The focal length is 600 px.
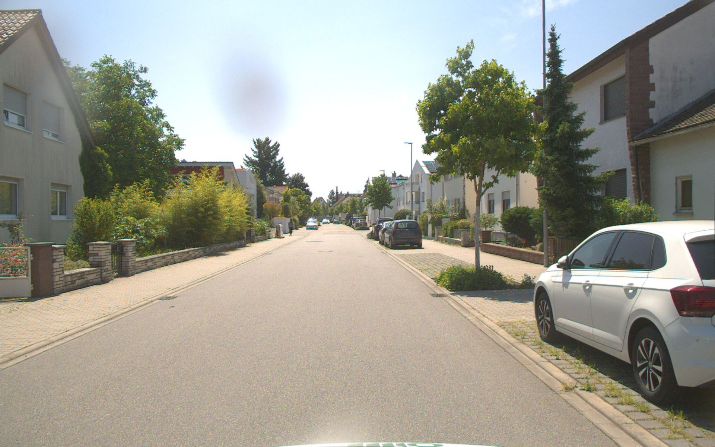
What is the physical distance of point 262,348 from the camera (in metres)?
7.14

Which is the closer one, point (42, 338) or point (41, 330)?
point (42, 338)

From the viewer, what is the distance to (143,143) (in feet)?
111

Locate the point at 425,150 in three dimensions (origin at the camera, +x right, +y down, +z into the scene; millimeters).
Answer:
(1470, -1565, 14195)

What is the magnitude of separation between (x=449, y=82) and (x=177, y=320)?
8.27 m

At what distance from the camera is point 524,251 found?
21068mm

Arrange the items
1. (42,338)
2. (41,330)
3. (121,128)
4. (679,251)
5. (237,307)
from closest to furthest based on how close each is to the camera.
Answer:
(679,251)
(42,338)
(41,330)
(237,307)
(121,128)

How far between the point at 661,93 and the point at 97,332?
1679cm

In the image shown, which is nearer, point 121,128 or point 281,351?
point 281,351

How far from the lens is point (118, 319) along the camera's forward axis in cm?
984

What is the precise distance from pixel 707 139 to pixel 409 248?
16.4 meters

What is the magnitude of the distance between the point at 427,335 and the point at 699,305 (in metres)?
3.92

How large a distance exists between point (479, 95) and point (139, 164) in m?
22.9

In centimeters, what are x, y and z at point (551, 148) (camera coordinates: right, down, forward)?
(545, -198, 1742)

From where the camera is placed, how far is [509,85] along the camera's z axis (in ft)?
43.6

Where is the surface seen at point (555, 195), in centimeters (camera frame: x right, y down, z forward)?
(551, -68, 1722)

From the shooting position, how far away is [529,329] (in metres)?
8.04

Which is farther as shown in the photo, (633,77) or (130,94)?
(130,94)

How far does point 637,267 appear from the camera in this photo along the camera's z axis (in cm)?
551

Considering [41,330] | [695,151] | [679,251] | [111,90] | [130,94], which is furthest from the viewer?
[130,94]

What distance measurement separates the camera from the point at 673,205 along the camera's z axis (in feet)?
55.9

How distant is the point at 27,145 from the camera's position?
2014 centimetres

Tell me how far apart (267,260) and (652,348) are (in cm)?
1943
